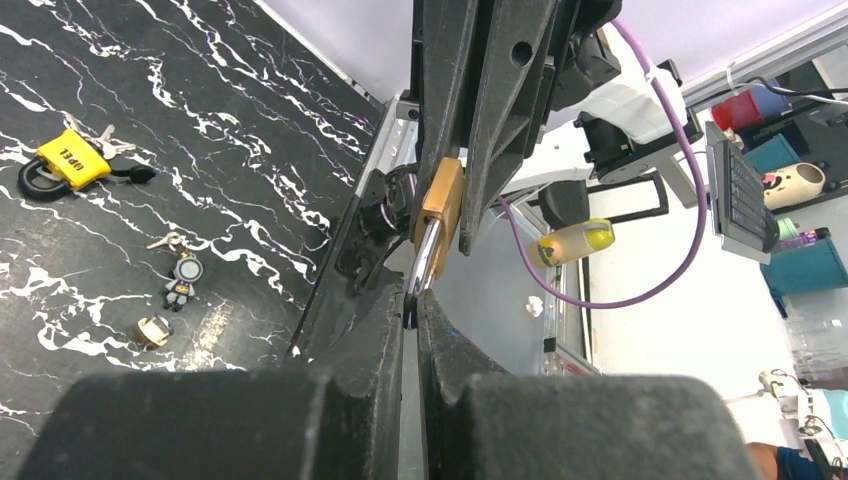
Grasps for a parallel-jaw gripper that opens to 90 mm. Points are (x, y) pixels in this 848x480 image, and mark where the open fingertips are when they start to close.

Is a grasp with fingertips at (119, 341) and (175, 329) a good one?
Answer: Yes

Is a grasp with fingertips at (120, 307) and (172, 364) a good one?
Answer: Yes

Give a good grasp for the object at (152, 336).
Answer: [[132, 320], [162, 351]]

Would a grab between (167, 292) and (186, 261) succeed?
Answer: No

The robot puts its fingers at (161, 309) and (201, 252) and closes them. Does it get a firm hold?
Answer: Yes

